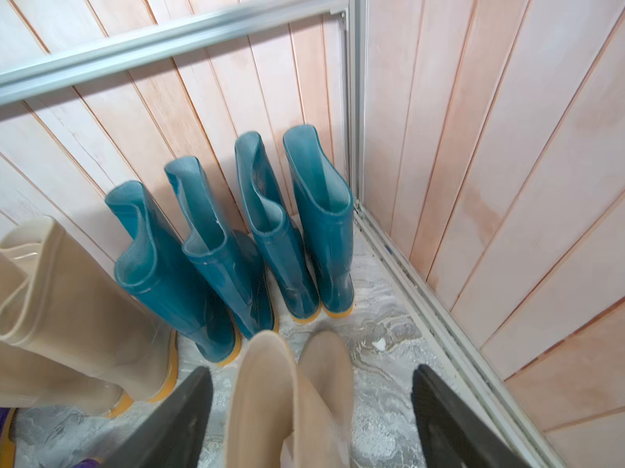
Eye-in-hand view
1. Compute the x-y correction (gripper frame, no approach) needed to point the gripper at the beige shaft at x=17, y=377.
Left by 31.5 centimeters, down by 16.4 centimeters
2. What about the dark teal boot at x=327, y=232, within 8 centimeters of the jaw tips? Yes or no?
No
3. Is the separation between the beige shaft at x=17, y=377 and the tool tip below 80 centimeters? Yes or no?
Yes
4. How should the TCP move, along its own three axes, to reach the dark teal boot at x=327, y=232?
Right by 1.2 centimeters, down by 3.4 centimeters, forward by 18.0 centimeters
